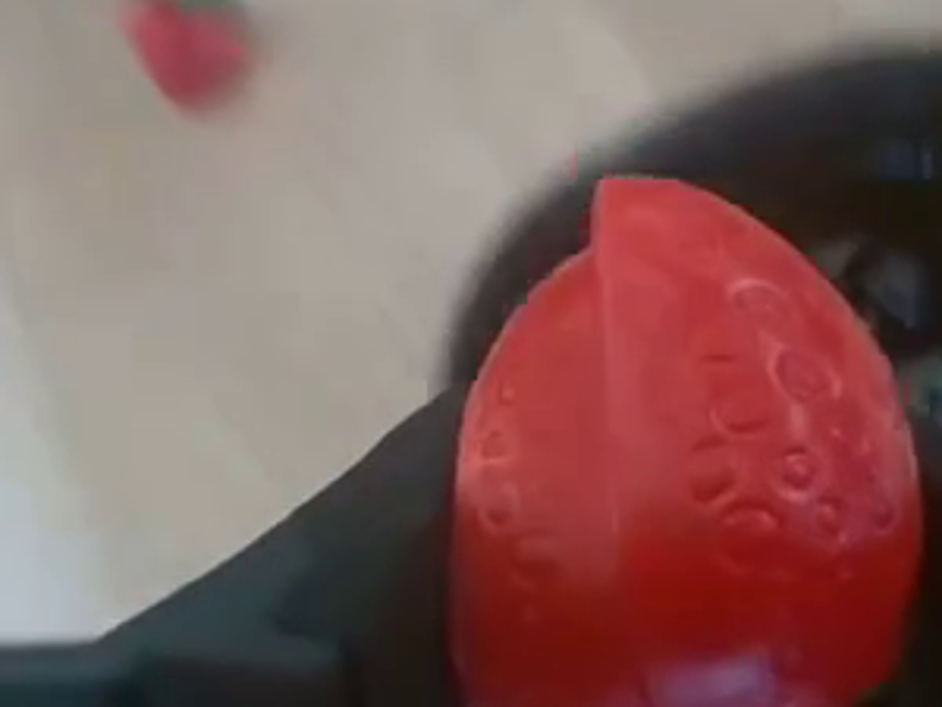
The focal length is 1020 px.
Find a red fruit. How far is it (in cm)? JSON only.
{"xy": [686, 501], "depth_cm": 7.6}
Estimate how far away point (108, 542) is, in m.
0.267
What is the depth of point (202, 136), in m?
0.304
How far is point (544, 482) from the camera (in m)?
0.080
